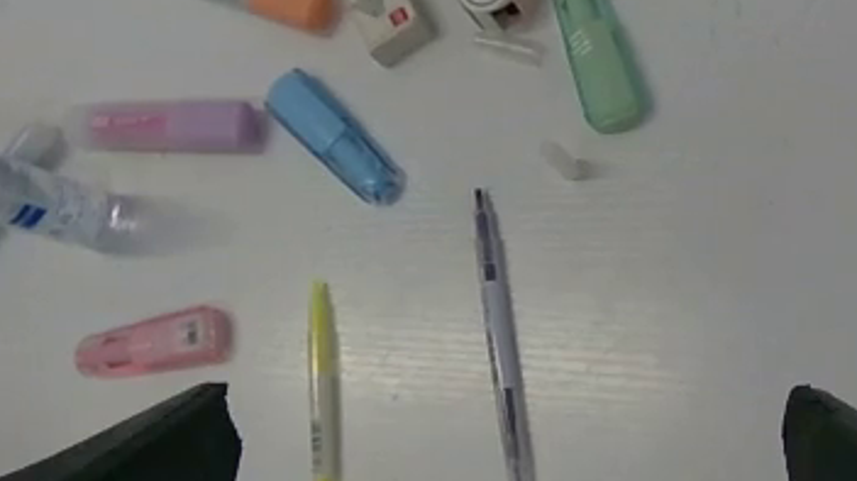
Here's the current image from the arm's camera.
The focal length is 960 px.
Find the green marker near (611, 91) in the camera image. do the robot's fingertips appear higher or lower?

Lower

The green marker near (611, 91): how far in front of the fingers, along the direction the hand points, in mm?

251mm

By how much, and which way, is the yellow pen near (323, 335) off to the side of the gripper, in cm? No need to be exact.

Left by 10cm

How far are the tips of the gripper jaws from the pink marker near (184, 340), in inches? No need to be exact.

14in

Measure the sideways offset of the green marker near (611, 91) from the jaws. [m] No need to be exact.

Right by 0.03m

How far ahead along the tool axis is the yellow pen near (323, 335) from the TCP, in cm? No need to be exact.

19cm

